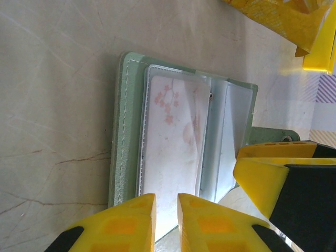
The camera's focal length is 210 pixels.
To point straight at the open sage-green soft folding wallet near (123,131), the robot's hand shifts in its camera picture up.
The sideways correction needed to align the end effector with the open sage-green soft folding wallet near (123,131) is 2 centimetres to the left.
